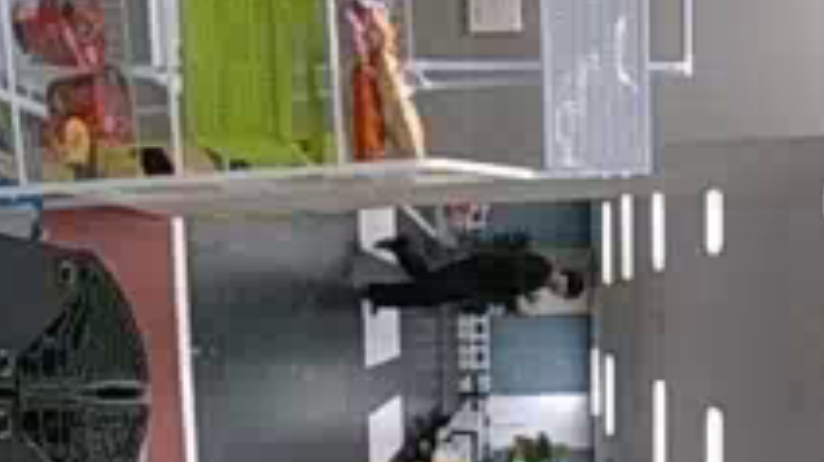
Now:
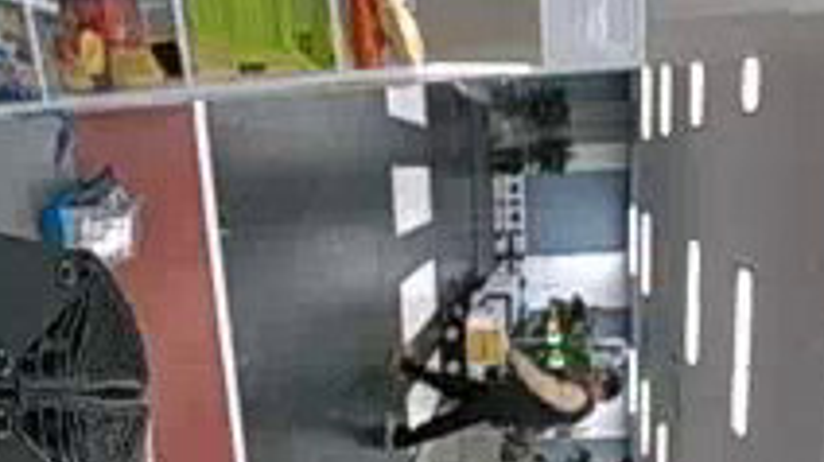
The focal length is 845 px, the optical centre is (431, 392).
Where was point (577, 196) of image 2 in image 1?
[540, 337]
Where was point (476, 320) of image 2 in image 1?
[442, 456]
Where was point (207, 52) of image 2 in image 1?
[199, 148]
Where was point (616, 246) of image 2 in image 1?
[579, 387]
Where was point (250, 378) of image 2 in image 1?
out of view
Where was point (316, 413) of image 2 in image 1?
out of view
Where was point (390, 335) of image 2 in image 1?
out of view
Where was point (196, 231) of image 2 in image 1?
[167, 346]
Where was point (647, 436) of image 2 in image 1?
out of view
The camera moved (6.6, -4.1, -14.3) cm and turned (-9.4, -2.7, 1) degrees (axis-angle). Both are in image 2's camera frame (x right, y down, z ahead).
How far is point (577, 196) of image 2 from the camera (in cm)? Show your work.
Same point in image 1: (540, 337)
Lens distortion: small
Without the rotation = (540, 337) rotated by (9.4, 2.7, -1) degrees = (582, 192)
Shift in x = 582 - 577 = 5 px, too small to triangulate
Estimated depth ~ 1248.2 cm
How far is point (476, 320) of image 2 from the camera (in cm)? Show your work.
Same point in image 1: (442, 456)
Lens distortion: small
Without the rotation = (442, 456) rotated by (9.4, 2.7, -1) degrees = (482, 316)
Shift in x = 482 - 476 = 6 px, too small to triangulate
Estimated depth ~ 915.9 cm
